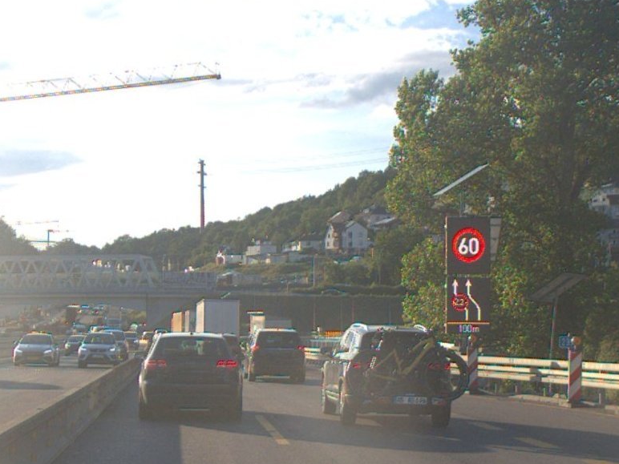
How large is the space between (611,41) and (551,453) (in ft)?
173

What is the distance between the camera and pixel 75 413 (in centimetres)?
1738

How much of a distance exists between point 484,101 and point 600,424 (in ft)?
186

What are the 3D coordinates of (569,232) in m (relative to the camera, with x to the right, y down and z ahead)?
(14.15, 0.09, 72.05)

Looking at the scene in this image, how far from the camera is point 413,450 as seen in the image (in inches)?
653

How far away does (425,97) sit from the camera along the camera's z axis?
78195 millimetres

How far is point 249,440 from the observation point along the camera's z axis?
1750cm

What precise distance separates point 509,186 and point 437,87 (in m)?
6.92

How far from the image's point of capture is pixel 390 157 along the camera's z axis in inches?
3124

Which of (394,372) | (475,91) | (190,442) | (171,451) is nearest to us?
(171,451)

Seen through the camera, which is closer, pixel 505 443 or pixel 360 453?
pixel 360 453

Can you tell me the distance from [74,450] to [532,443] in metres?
6.54

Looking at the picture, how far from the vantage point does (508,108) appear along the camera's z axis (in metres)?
79.4

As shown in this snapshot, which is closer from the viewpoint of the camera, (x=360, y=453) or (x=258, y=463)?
(x=258, y=463)

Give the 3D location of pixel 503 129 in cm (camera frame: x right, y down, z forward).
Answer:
(1111, -558, 7596)

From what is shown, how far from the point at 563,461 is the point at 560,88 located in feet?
182

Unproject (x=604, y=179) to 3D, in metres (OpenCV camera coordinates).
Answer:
(15.35, -2.58, 69.13)

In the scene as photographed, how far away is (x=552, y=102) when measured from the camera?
224 ft

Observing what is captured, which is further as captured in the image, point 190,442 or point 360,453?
point 190,442

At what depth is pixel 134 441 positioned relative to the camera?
56.4ft

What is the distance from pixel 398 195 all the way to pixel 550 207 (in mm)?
9500

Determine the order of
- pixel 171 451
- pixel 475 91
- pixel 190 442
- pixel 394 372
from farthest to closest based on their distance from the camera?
pixel 475 91 → pixel 394 372 → pixel 190 442 → pixel 171 451

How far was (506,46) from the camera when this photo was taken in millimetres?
69204
